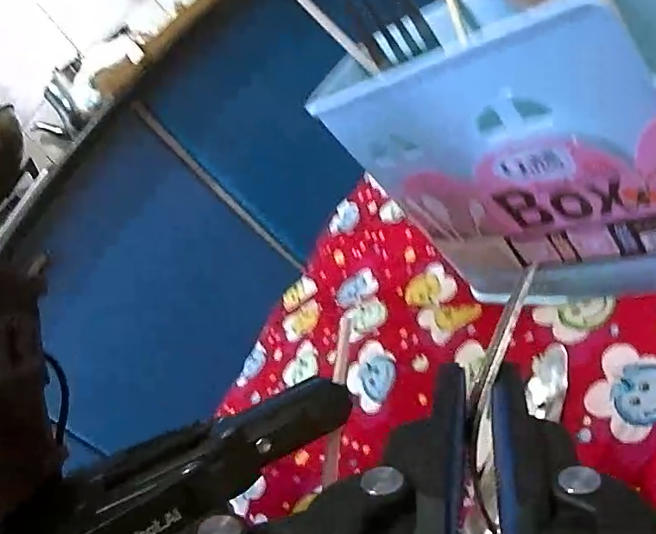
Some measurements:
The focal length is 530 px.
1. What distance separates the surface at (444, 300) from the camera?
Approx. 12.2 in
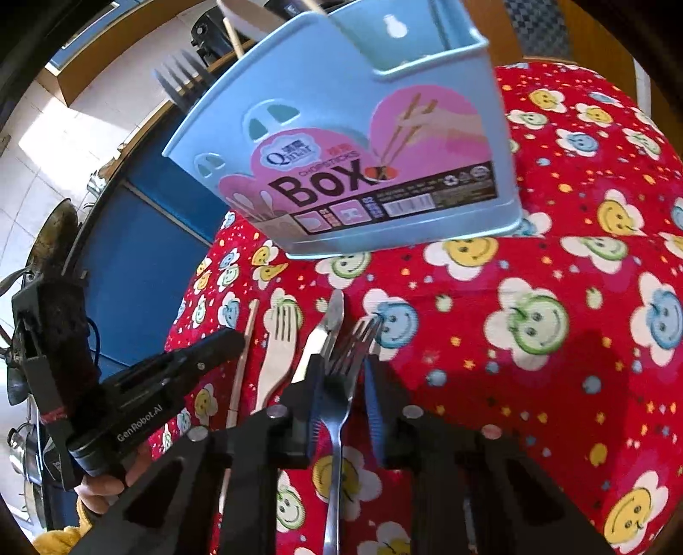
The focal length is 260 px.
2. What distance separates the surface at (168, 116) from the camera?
Approx. 15.1 in
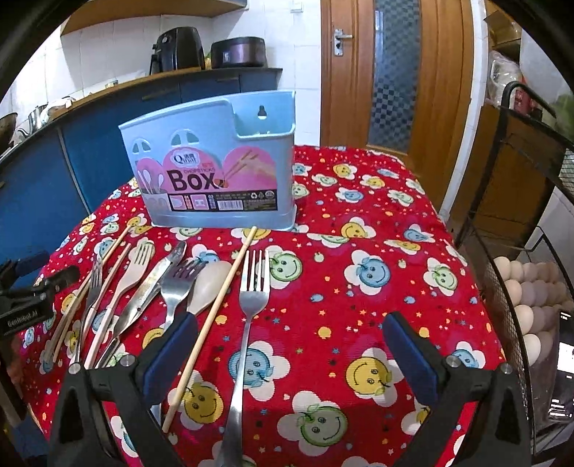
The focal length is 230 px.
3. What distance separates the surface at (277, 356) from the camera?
Approx. 5.0 in
